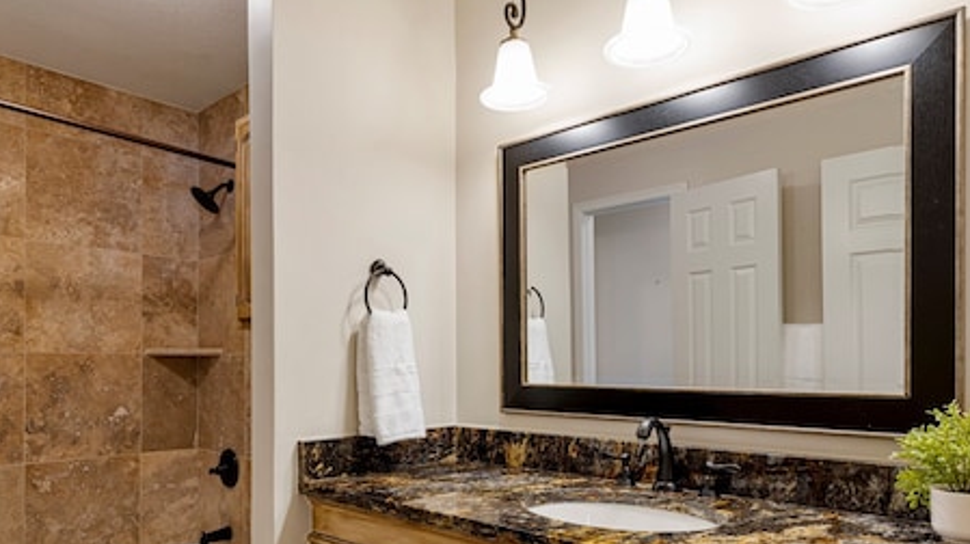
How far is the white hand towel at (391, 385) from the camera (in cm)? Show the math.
Opposite edges: (386, 309), (392, 443)
Actual span: about 37.0 cm
Span in pixels = sqrt((392 - 386)^2 + (443 - 309)^2) = 134 px
Focal length: about 660 px
Distance from the camera = focal length * actual span / span in pixels = 660 * 37.0 / 134 = 182.2 cm
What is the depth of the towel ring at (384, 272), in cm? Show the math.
Opposite edges: (371, 262), (371, 313)
Actual span: about 14.8 cm
Span in pixels = 313 - 262 = 51 px
Distance from the camera = focal length * actual span / span in pixels = 660 * 14.8 / 51 = 191.5 cm
